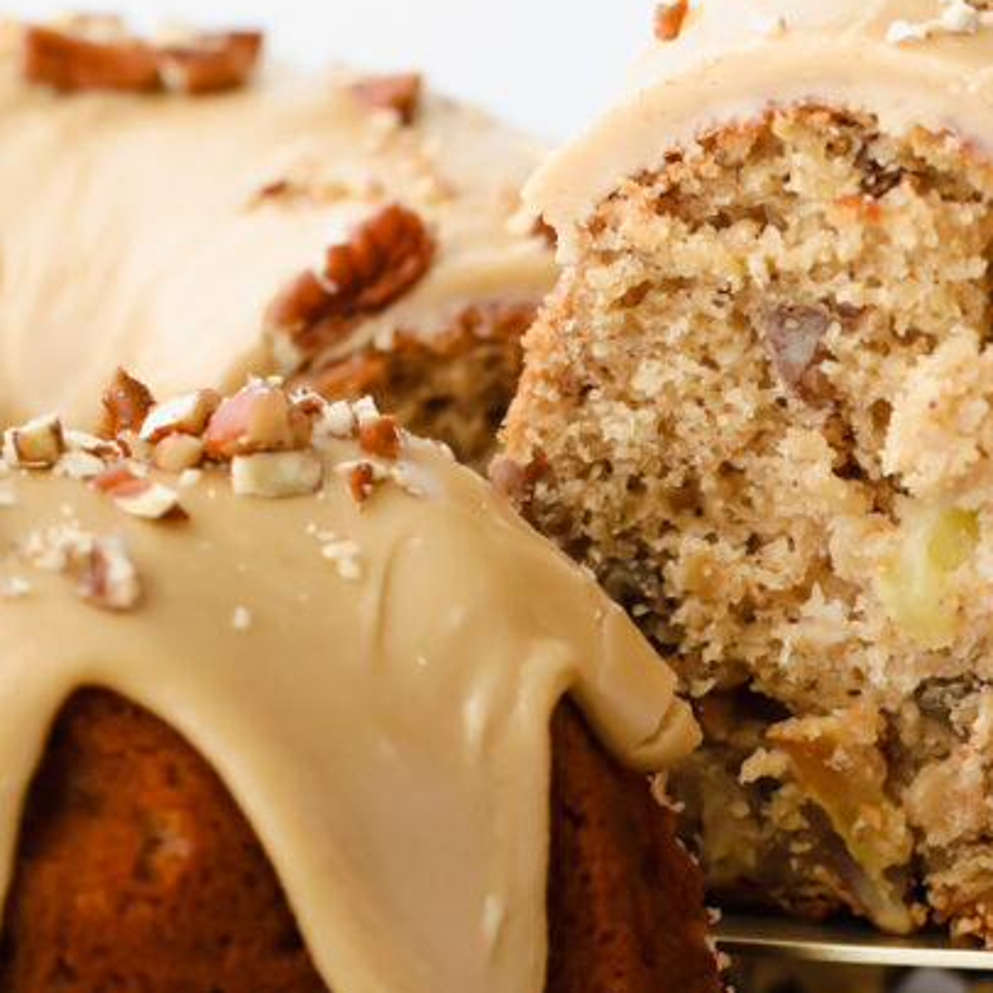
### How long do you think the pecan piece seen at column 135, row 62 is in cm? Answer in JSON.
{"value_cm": 3.1}

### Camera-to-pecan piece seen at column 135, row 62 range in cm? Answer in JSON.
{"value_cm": 56.6}

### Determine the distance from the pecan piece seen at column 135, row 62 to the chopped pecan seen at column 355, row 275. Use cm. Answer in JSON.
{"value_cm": 8.0}

